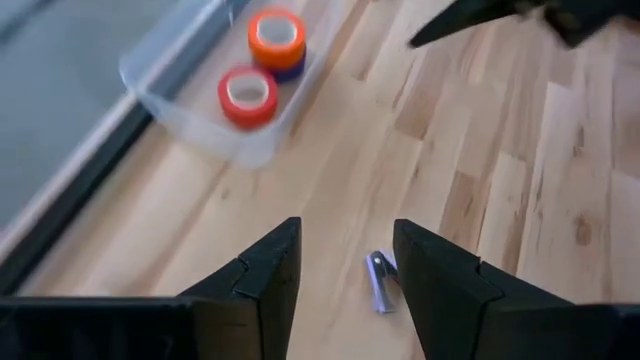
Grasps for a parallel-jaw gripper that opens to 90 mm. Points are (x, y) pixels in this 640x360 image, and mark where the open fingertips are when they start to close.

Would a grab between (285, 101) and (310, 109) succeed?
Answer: Yes

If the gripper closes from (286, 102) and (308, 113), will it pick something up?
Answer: Yes

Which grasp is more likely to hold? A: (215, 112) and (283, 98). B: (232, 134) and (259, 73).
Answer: A

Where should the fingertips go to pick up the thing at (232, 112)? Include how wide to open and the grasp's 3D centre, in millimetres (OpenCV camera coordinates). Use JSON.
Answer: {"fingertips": [[211, 108], [285, 98]], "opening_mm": 82, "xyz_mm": [-81, -88, 360]}

